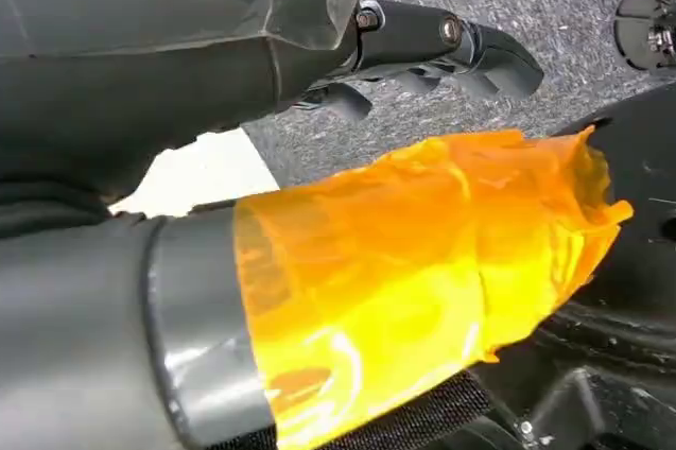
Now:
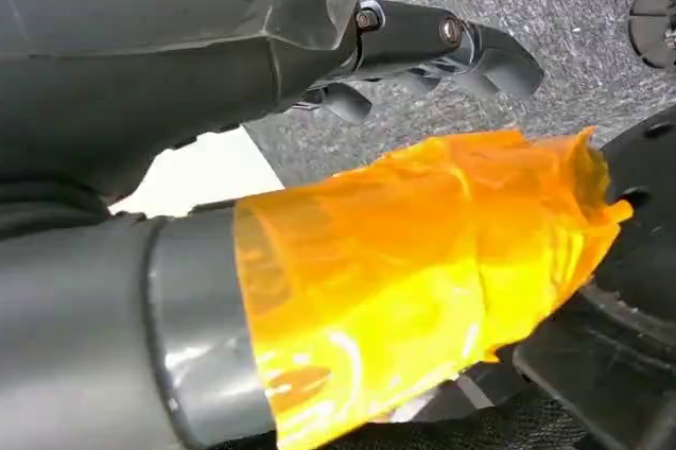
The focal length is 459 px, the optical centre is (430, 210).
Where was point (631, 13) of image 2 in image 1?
[617, 13]
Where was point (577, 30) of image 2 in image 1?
[565, 28]
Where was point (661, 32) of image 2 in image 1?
[645, 34]
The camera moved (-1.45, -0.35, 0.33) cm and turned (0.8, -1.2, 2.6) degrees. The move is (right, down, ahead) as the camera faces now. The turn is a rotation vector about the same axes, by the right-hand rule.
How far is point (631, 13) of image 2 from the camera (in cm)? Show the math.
Same point in image 1: (617, 13)
Lens distortion: small
Corrected for the turn = (617, 13) rotated by (-0.8, 1.2, -2.6) degrees = (618, 10)
Disparity in x = 618 - 631 = -13 px
Pixels from centre = 618 - 430 = 188 px
Depth = (focal length × move right - pixels from centre × move ahead) / disparity = (459 × (-1.45) - 188 × 0.33) / (-13) = (-665.55 - 62.04) / (-13) = -727.59 / (-13) = 56.0 cm
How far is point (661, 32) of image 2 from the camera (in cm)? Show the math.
Same point in image 1: (645, 34)
Lens distortion: small
Corrected for the turn = (645, 34) rotated by (-0.8, 1.2, -2.6) degrees = (647, 30)
Disparity in x = 647 - 661 = -14 px
Pixels from centre = 647 - 430 = 217 px
Depth = (focal length × move right - pixels from centre × move ahead) / disparity = (459 × (-1.45) - 217 × 0.33) / (-14) = (-665.55 - 71.61) / (-14) = -737.16 / (-14) = 52.7 cm
